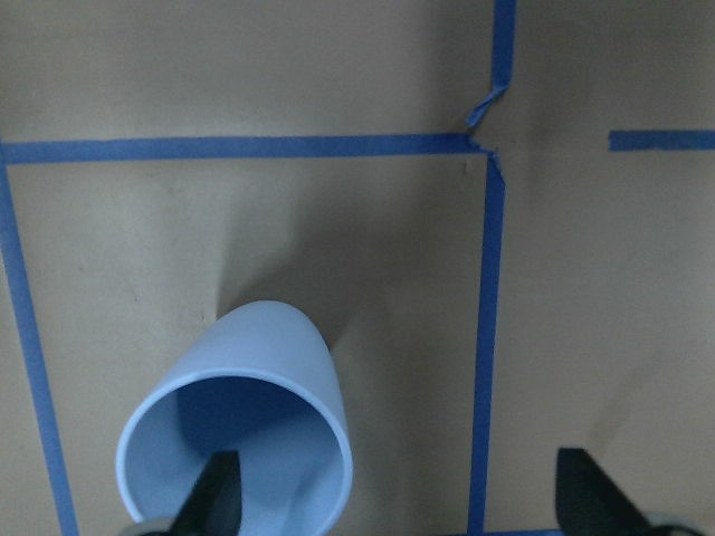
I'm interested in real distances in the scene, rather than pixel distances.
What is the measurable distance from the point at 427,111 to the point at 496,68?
0.122 feet

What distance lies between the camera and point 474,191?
0.256 metres

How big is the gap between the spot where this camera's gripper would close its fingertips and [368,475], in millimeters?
152

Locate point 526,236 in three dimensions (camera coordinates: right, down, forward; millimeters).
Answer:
(84, -16, 264)

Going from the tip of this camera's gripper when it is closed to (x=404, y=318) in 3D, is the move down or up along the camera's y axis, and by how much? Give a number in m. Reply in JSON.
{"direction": "up", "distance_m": 0.031}

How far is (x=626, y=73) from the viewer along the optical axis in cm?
24.4

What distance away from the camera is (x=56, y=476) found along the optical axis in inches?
11.40

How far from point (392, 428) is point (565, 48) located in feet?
0.702

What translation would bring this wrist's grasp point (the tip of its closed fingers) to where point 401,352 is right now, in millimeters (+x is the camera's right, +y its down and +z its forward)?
(9, -13, 118)

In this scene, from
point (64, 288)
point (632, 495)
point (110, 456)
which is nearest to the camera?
point (64, 288)

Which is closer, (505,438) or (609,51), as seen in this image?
(609,51)

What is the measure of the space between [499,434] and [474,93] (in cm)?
18.8

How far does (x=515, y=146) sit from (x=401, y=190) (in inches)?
2.32

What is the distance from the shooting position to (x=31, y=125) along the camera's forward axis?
0.776ft

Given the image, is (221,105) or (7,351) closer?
(221,105)

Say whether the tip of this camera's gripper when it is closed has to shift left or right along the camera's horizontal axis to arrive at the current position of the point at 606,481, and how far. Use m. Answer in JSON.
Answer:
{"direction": "right", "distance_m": 0.047}

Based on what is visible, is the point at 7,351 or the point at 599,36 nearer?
the point at 599,36

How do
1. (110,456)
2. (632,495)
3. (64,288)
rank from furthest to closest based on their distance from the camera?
(632,495)
(110,456)
(64,288)

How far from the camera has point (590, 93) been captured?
246mm

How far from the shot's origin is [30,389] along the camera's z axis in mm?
274

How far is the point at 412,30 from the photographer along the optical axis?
23.4 centimetres

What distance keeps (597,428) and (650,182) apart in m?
0.142

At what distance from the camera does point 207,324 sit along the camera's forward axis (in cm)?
26.9

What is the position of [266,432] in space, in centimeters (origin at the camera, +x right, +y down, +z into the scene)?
(-4.7, 8.1, 25.1)

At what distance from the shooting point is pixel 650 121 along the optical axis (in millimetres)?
251

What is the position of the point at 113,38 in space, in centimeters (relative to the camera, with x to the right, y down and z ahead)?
(-11.0, -10.2, 22.9)
